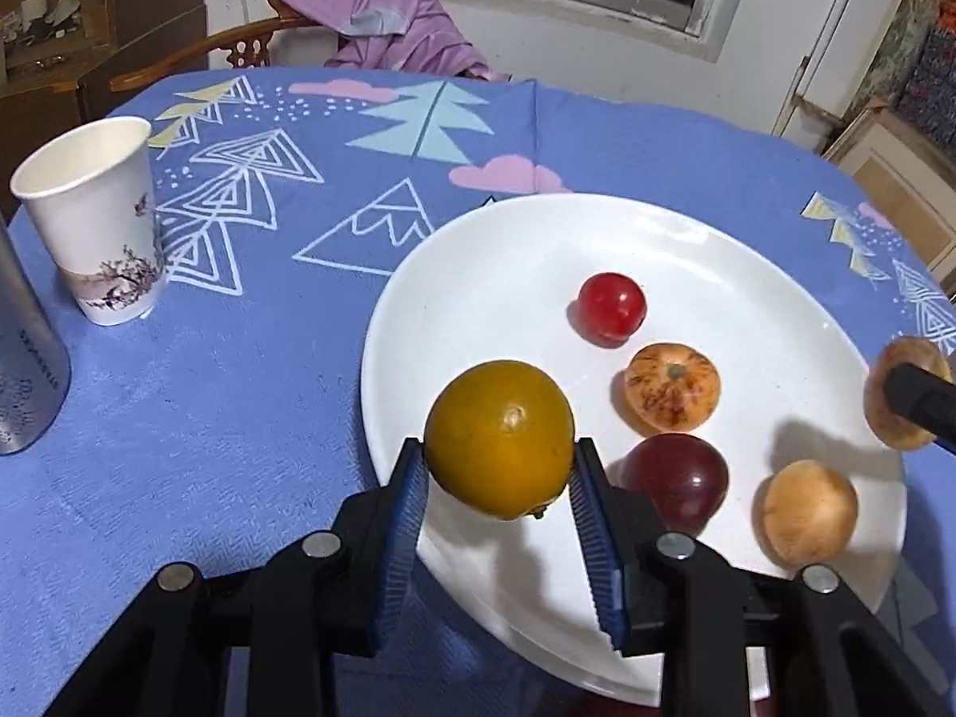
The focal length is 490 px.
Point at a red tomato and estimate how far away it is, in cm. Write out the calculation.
Location: (613, 305)
Edge pixels: (586, 280), (635, 330)
Span in pixels = sqrt((635 - 586)^2 + (330 - 280)^2) = 70 px
Real span: about 3.1 cm
Distance from the camera = focal length * real span / span in pixels = 490 * 3.1 / 70 = 21.7 cm
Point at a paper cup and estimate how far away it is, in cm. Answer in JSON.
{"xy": [84, 186], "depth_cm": 13.5}
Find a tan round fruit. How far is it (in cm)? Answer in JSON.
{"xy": [670, 380], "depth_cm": 18.4}
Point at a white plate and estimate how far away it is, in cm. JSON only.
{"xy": [484, 290], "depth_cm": 22.7}
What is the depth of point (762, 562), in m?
0.16
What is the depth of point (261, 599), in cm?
6.2
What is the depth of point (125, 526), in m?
0.13
